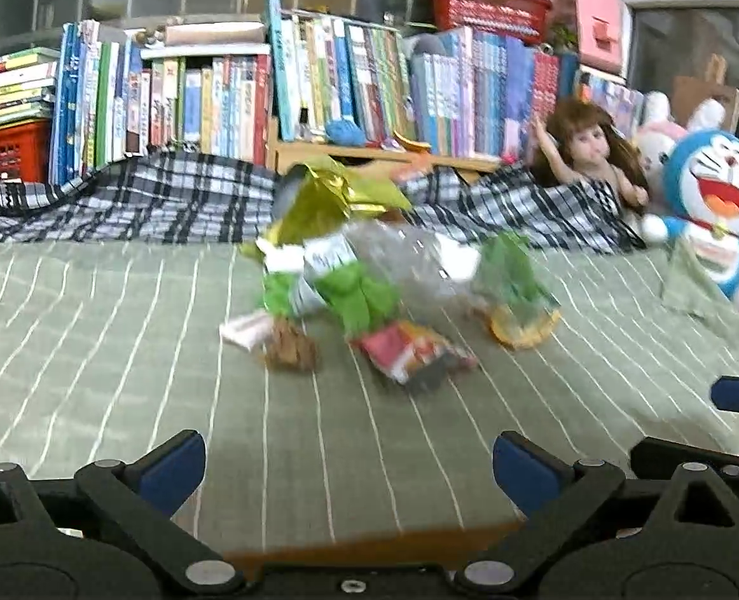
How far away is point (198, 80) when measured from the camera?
0.657 meters

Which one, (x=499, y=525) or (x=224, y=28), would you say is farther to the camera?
(x=224, y=28)

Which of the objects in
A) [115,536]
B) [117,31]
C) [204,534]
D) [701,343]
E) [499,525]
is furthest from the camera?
[117,31]

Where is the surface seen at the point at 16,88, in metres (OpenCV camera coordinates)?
(-0.537, -0.335, 0.525)

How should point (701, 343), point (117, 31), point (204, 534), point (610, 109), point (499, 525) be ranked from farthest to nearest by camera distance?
point (610, 109)
point (117, 31)
point (701, 343)
point (499, 525)
point (204, 534)

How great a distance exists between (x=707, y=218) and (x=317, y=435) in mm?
584

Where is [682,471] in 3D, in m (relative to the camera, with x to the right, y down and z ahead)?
(0.068, 0.036, 0.081)

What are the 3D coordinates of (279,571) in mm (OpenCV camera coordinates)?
(-13, 39, 59)

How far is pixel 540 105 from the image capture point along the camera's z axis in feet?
2.493

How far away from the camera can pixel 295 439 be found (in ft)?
0.771

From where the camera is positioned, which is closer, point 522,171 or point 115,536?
point 115,536

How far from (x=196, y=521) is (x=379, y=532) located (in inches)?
3.12

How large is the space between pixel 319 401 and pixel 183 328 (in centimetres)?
12.1

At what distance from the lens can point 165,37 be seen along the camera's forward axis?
24.18 inches

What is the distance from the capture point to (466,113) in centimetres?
73.9

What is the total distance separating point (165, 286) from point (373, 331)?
18.2 centimetres

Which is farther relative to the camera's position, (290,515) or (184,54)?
(184,54)

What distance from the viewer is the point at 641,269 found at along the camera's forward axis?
532mm

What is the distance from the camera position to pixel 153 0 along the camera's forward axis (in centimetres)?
77.5

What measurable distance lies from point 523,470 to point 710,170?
60.2 cm

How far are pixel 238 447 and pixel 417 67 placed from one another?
0.686 m

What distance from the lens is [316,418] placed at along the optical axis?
9.95 inches

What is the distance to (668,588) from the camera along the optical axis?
0.047 meters
